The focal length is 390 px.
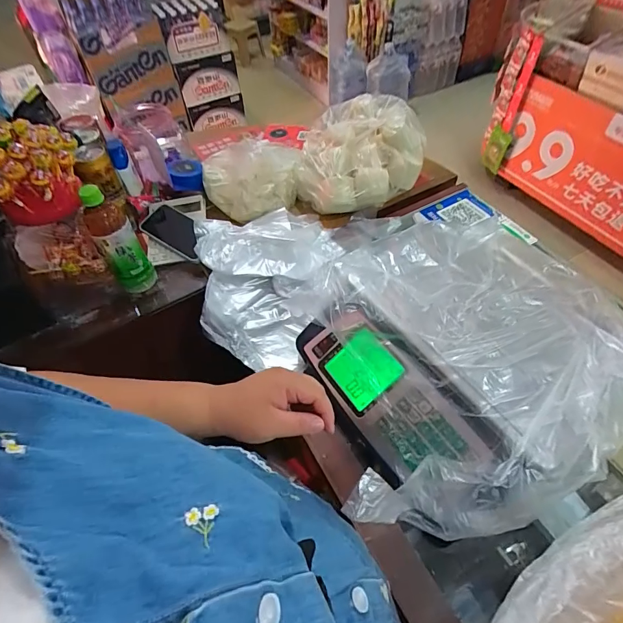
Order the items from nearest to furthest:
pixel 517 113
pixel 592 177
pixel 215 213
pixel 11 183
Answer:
pixel 11 183, pixel 215 213, pixel 592 177, pixel 517 113

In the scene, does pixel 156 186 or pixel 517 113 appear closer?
pixel 156 186

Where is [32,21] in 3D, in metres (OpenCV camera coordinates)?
(-1.405, -1.464, 1.976)

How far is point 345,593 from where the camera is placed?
0.322m

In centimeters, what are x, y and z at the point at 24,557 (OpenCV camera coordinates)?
(-11.9, 10.2, 16.3)

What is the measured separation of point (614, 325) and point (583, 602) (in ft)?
1.039

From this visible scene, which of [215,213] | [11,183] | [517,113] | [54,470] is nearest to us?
[54,470]

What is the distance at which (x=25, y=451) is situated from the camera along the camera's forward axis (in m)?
0.207

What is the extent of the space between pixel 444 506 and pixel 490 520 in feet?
0.172

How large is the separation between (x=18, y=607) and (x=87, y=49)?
8.185 feet

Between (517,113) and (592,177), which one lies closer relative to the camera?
(592,177)

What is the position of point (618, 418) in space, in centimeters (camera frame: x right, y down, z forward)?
(33.7, 11.7, 43.1)

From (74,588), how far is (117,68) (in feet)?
8.160

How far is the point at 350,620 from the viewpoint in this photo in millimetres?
309

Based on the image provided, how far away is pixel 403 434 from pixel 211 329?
0.356 metres

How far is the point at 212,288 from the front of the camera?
2.345 ft

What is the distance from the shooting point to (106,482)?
22.1 centimetres

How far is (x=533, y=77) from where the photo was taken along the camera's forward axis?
1.886 meters

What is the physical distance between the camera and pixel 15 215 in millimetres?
606

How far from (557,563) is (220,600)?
310mm

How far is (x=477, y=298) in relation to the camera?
1.767 feet

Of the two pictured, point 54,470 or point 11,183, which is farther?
point 11,183

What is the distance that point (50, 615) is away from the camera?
0.522ft
